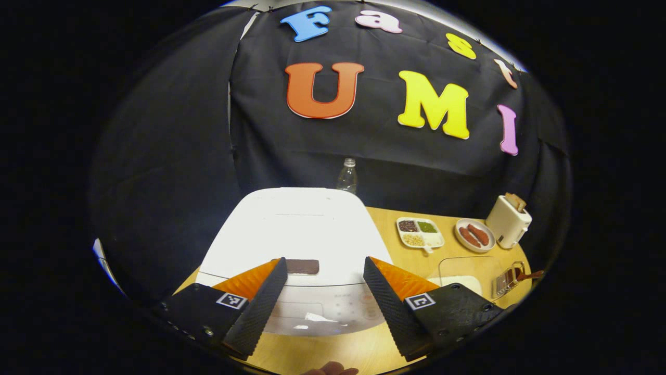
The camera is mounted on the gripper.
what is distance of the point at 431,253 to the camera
358mm.
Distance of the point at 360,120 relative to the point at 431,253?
542mm.
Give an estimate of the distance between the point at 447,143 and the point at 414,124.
170mm.
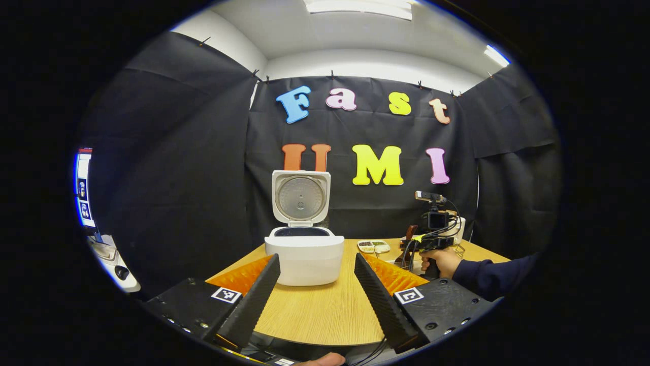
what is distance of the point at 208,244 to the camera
670mm.
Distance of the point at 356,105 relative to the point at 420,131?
505mm.
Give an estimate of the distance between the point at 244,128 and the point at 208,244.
846mm.
